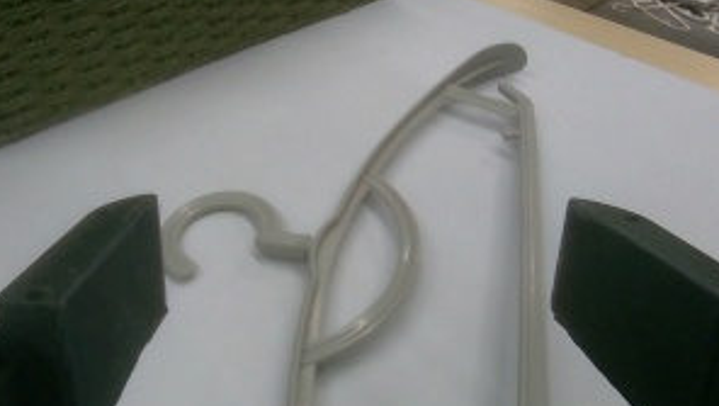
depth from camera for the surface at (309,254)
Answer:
Around 256 mm
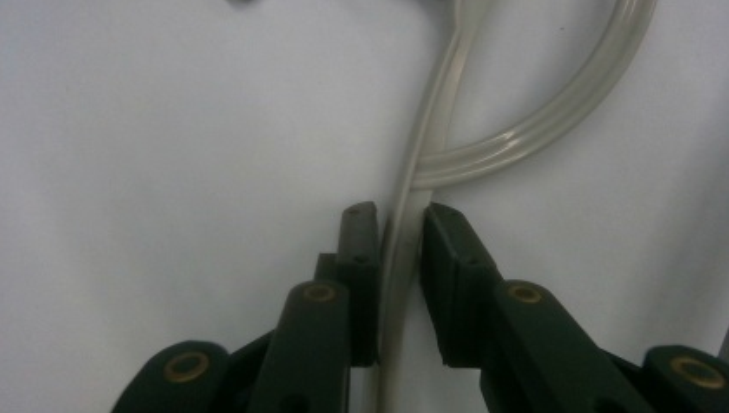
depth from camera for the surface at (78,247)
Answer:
Around 113 mm
